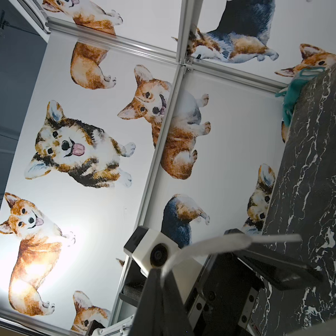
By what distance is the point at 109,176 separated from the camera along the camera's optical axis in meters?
0.72

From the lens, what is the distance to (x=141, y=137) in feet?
2.37

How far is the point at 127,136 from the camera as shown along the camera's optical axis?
722mm

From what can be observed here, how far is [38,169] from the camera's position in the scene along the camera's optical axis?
2.358 ft

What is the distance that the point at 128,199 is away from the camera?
716 mm

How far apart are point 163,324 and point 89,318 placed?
86.3 cm

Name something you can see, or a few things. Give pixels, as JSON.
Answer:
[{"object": "white lace", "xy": [206, 244]}]

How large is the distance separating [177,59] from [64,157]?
1.800 feet

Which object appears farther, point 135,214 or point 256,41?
point 135,214

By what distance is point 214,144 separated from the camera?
2.379 ft

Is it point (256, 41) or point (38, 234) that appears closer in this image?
point (256, 41)

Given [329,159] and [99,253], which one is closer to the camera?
[329,159]

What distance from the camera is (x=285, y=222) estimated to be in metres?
0.54

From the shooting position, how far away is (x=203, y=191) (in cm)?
72.0

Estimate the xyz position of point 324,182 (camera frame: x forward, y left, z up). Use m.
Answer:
(0.449, -0.363, -0.031)

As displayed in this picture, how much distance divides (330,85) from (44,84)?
945 millimetres

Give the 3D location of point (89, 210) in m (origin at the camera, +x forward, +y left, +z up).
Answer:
(0.716, 0.303, -0.154)

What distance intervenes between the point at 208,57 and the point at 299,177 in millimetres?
468
